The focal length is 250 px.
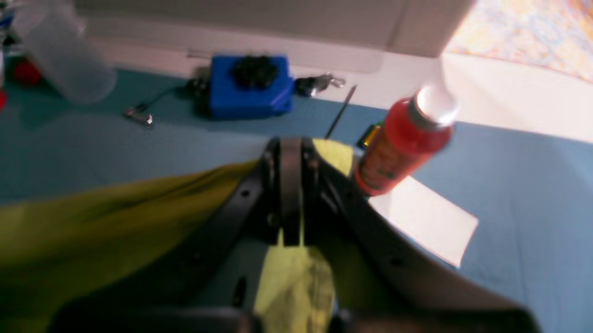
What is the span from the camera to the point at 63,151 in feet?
1.18

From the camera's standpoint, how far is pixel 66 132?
37.3 centimetres

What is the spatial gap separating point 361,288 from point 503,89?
549 mm

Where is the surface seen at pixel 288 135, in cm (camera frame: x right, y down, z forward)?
(-1.3, -5.0, 39.9)

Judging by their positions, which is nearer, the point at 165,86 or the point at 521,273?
the point at 521,273

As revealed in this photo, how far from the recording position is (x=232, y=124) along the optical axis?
39.4 centimetres

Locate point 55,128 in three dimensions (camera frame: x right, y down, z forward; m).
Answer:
(-0.360, -0.058, 0.374)

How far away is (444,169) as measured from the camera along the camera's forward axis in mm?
383

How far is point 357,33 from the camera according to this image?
441 millimetres

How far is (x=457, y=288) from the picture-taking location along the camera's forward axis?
0.163 ft

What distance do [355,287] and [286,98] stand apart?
0.34m

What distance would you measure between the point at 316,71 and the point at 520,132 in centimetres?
35.5

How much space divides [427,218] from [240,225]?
348 mm

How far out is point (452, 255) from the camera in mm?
334

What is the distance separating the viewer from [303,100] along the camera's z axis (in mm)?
418

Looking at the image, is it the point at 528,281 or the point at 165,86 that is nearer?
the point at 528,281

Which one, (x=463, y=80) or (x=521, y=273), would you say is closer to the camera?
(x=521, y=273)

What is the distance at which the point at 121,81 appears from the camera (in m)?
0.41

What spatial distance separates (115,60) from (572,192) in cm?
76.5

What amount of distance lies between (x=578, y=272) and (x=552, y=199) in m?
0.10

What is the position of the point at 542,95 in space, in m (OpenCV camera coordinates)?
(0.441, -0.128, 0.450)
